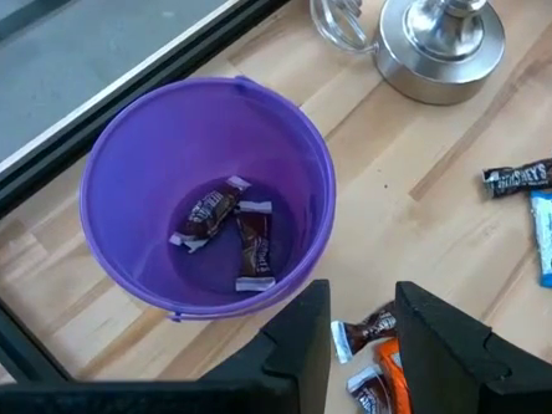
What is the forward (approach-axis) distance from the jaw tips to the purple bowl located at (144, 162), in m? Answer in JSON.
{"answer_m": 0.177}
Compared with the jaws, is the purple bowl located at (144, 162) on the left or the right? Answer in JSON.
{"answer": "left"}
